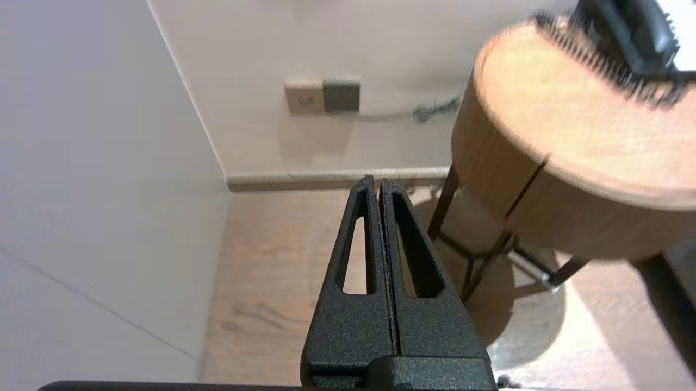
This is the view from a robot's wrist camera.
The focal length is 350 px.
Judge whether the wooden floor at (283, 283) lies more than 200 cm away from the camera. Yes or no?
No
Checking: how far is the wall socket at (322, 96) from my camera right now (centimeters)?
83.4 cm
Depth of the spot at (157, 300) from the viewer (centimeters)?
66.3 cm
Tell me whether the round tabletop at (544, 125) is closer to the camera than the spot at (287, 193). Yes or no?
Yes
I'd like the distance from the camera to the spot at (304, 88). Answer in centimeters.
81.4 cm
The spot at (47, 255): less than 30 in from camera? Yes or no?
Yes
